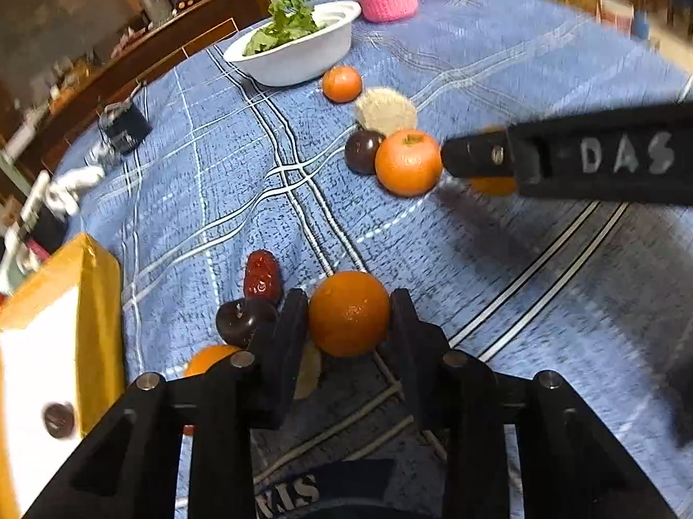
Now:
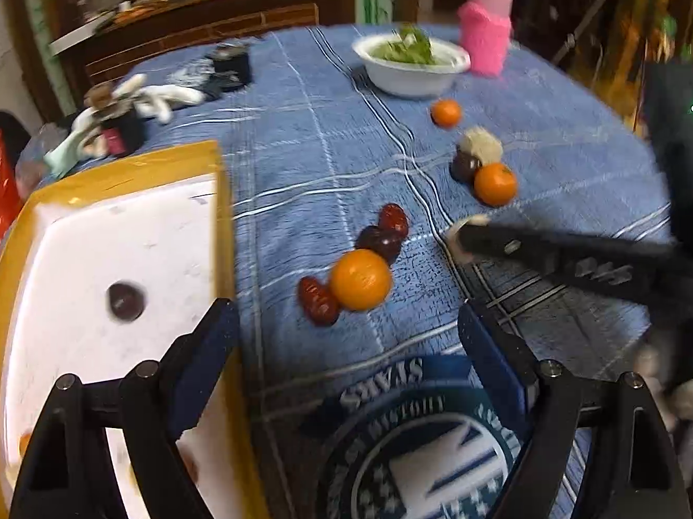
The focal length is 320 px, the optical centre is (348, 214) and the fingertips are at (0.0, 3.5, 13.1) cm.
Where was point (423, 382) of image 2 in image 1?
[320, 503]
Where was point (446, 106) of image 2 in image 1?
[335, 76]
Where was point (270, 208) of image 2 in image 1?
[147, 290]
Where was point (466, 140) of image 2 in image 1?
[360, 112]
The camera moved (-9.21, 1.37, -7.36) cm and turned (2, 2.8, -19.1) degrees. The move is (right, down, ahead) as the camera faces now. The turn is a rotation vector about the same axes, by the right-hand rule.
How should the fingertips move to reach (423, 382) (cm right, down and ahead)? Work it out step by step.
Match in image 1: (320, 503)
Lens distortion: too large to triangulate
Depth ≈ 15.3 cm
Right of the camera ≈ 4.0 cm
Down from the camera ≈ 9.1 cm
From the fingertips = (right, down, depth) - fingertips = (4.0, 9.1, 15.3) - (0.0, 3.5, 13.1) = (4.0, 5.6, 2.2) cm
Between the fingers? no
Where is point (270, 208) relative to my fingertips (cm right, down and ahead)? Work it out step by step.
Match in image 1: (147, 290)
Lens distortion: too large to triangulate
Depth ≈ 24.4 cm
Right of the camera ≈ -6.1 cm
Down from the camera ≈ -0.5 cm
From the fingertips = (right, down, depth) - fingertips = (-6.1, -0.5, 24.4) - (0.0, 3.5, 13.1) = (-6.1, -4.0, 11.3) cm
Between the fingers? no
